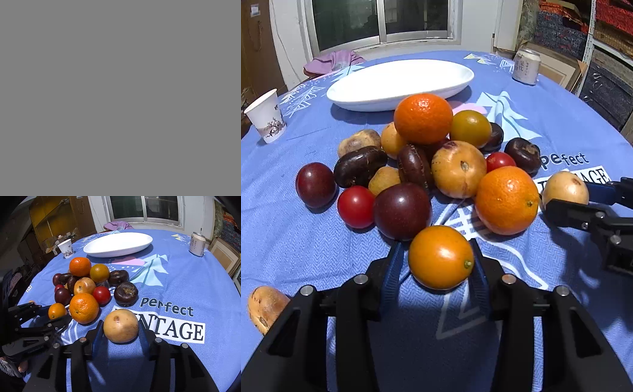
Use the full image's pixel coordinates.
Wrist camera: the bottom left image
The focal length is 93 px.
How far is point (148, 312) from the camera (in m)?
0.14
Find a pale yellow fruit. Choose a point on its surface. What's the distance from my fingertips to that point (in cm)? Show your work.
Where the fingertips would meet: at (121, 324), depth ≈ 12.9 cm
Pale yellow fruit: at (120, 325), depth ≈ 9.8 cm
Forward = object depth − fingertip depth = 9.8 − 12.9 = -3.1 cm
Right of the fingertips ≈ -0.1 cm
Down from the fingertips ≈ -0.7 cm
Total distance = √(forward² + right² + down²) = √((-3.1)² + (-0.1)² + (-0.7)²) = 3.2 cm
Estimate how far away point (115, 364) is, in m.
0.10
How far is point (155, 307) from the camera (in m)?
0.14
